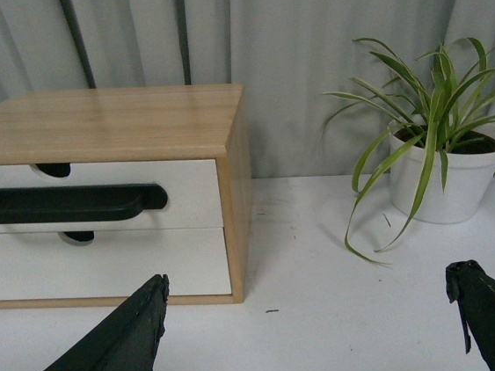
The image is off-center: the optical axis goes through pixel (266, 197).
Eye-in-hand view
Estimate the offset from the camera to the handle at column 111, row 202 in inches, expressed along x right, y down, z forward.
[-5.7, 0.2, 12.8]
